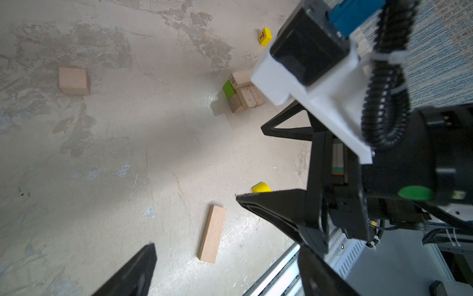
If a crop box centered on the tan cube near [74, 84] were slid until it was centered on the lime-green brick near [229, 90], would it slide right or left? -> right
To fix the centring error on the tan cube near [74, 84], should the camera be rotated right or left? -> left
